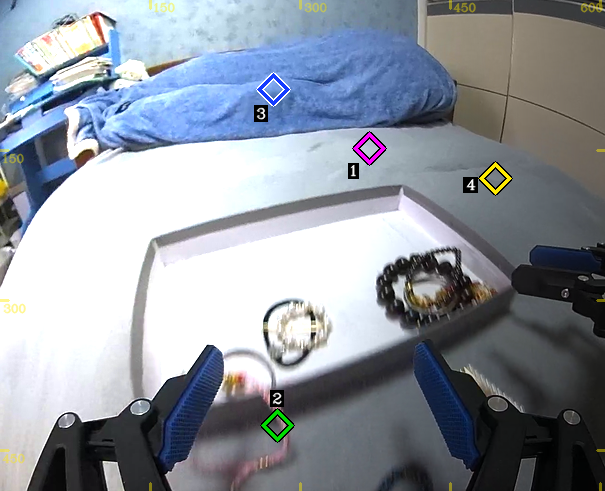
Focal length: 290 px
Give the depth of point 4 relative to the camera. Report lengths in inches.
That's 18.8 inches.
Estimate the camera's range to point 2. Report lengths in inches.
It's roughly 5.7 inches from the lens.
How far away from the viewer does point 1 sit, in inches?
That's 24.5 inches.
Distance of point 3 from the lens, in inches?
Depth: 33.3 inches.
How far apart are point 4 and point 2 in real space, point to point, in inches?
That's roughly 22.7 inches.
